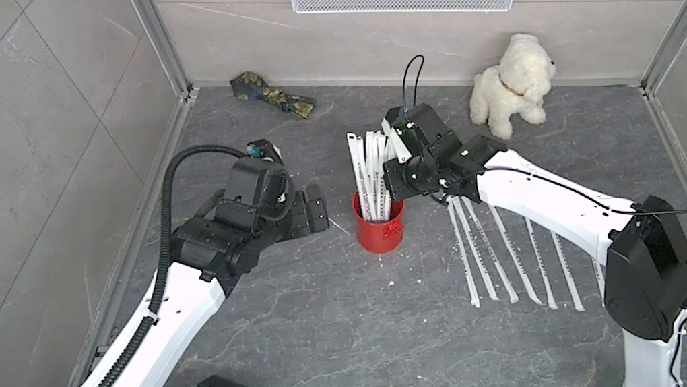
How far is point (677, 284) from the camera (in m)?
0.513
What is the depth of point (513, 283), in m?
0.908
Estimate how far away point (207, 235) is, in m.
0.528
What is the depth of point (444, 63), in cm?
121.5
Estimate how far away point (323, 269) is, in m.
0.928
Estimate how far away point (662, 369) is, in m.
0.571
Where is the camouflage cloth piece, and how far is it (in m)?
(250, 85), 1.179 m
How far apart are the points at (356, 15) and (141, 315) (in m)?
0.793
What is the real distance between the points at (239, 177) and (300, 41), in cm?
66.3
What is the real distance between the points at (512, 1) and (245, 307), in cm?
75.5
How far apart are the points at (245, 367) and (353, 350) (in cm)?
18.1
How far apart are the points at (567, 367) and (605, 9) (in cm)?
74.5
